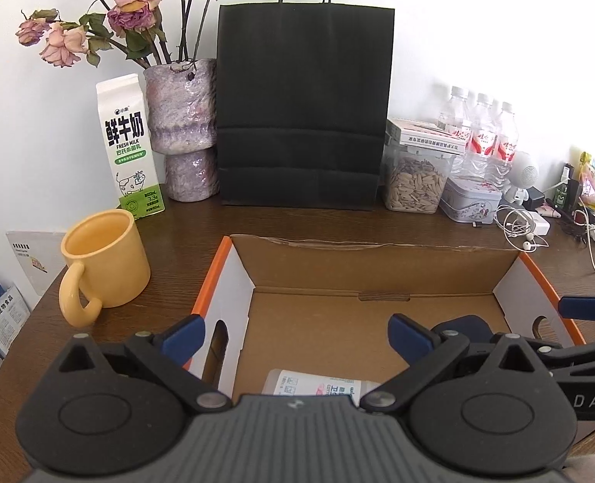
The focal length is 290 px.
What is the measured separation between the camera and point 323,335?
0.258 meters

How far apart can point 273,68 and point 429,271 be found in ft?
1.096

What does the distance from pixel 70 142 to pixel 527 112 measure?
1055 millimetres

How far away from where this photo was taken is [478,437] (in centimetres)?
3.9

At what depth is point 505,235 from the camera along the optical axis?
16.25 inches

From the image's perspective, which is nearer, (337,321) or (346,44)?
(337,321)

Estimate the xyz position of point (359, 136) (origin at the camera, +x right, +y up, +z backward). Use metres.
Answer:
(0.091, 0.155, -0.397)

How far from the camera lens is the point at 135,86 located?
1.098 ft

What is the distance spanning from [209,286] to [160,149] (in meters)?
0.305

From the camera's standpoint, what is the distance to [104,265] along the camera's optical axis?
24.0cm

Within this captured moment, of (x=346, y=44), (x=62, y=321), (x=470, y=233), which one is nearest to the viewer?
(x=62, y=321)

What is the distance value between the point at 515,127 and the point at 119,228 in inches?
27.72

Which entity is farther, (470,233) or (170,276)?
(470,233)

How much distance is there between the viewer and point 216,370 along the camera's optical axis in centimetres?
19.2

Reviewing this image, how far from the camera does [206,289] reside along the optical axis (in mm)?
204

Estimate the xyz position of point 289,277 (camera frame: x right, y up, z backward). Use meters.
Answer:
(-0.008, -0.037, -0.290)

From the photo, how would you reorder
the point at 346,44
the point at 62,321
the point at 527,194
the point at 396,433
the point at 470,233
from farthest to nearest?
the point at 527,194 > the point at 470,233 > the point at 346,44 > the point at 62,321 > the point at 396,433

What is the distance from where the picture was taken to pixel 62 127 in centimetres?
47.5

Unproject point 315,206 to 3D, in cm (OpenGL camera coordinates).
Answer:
(2.8, 5.6, -46.2)

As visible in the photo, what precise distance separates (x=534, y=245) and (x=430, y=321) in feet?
1.011

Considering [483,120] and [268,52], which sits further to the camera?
[483,120]

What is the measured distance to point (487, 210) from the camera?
43.3 centimetres

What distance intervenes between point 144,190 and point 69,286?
24.0cm
